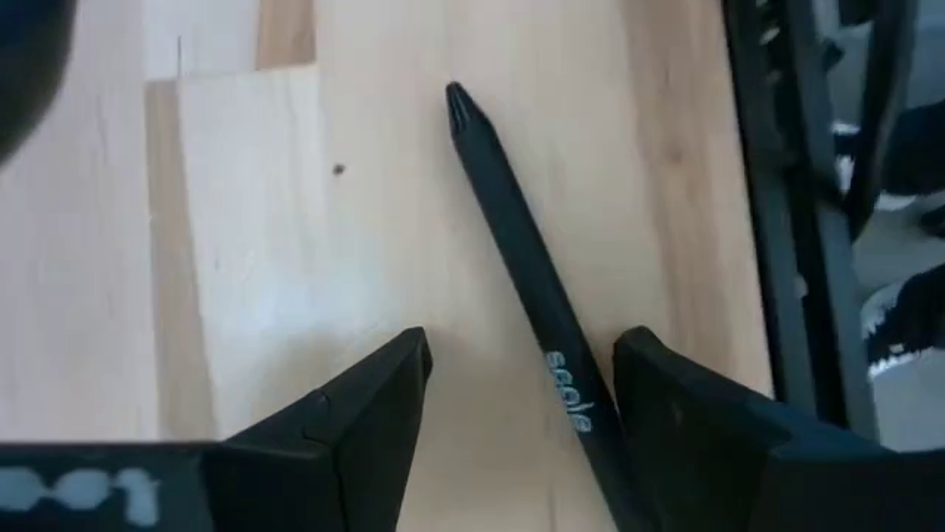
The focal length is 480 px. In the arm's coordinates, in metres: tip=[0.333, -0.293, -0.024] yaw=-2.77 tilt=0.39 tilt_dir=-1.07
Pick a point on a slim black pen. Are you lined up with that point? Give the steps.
Slim black pen: pixel (516, 266)
Spot straight below the gripper: (519, 354)
Offset right in the picture ≈ -0.001 m
Offset up in the picture ≈ 0.019 m
Picture right, in the arm's axes = (cos(yaw), sin(yaw)) = (cos(-2.77), sin(-2.77)) = (-0.932, -0.363)
Picture up, in the arm's axes = (-sin(yaw), cos(yaw)) = (0.363, -0.932)
Move = offset right × picture right + offset up × picture up = -0.001 × (-0.932, -0.363) + 0.019 × (0.363, -0.932) = (0.008, -0.017) m
Goal = tip + move = (0.333, -0.293) + (0.008, -0.017) = (0.341, -0.310) m
Length of the move = √(0.008² + (-0.017)²) = 0.019 m
Lined up (within 0.02 m)? 0.019 < 0.02, so yes
